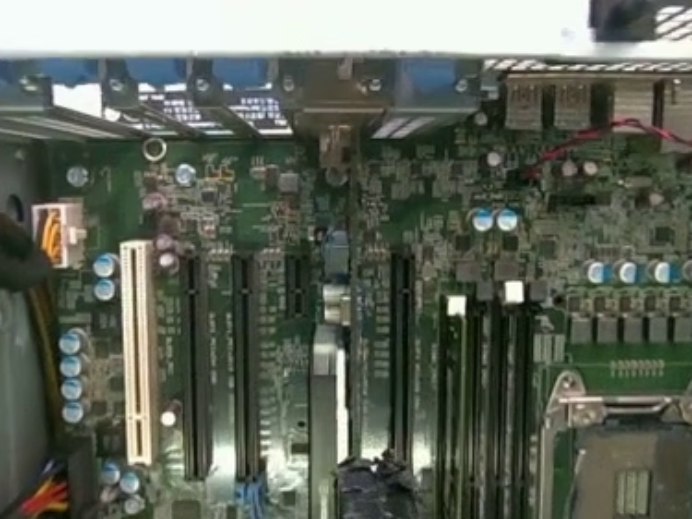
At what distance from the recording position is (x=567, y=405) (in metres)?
0.290

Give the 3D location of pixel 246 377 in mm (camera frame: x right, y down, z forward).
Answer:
(-39, 47, 287)

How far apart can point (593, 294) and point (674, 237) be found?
1.54 inches

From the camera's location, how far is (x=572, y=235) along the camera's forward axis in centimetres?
28.6

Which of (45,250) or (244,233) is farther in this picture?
(244,233)

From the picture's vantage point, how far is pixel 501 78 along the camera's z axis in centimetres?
25.6

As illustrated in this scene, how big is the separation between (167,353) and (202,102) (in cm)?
13.9

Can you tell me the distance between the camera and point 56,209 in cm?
25.9

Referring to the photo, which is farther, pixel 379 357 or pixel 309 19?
pixel 379 357

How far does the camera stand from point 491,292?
0.270 meters

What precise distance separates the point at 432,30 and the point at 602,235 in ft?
0.589

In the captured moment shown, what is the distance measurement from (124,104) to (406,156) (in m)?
0.133

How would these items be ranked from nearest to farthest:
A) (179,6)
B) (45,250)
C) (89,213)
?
(179,6), (45,250), (89,213)

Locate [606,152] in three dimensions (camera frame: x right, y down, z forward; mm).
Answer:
(101, -42, 283)

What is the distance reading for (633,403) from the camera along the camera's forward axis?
0.290 m

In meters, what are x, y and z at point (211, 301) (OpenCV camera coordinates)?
(-0.053, 0.017, 0.284)

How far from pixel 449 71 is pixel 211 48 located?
2.24 inches

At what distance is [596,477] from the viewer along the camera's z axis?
0.294 meters

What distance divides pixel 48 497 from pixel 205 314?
86 mm

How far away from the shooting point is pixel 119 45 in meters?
0.130

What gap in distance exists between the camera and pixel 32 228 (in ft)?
0.897

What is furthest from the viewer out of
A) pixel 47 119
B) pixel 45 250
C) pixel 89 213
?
pixel 89 213

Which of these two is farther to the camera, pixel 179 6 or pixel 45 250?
pixel 45 250
